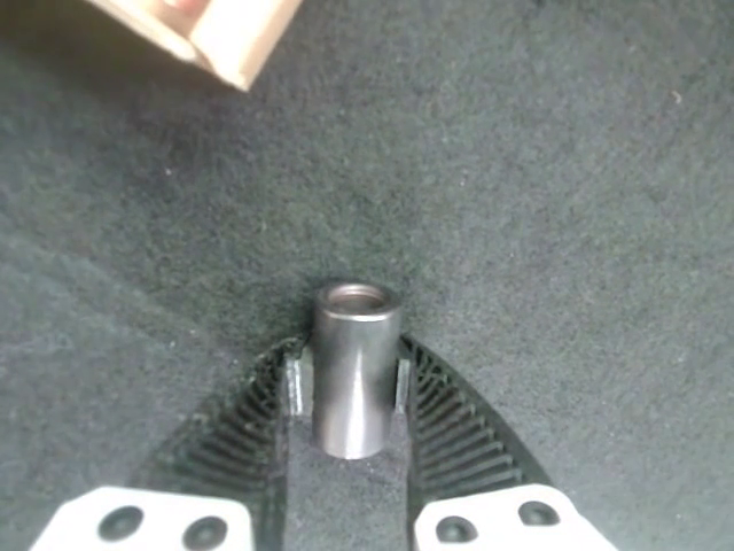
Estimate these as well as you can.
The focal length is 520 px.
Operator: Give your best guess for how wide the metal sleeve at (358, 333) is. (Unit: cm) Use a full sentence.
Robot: Width-wise, the metal sleeve at (358, 333) comes in at 1.8 centimetres.
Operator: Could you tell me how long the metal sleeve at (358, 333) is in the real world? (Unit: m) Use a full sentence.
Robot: In the real world, the longest dimension of the metal sleeve at (358, 333) is about 0.039 metres.
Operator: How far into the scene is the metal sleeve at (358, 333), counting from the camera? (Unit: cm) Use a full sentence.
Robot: The camera sees the metal sleeve at (358, 333) at a depth of 10.8 centimetres.
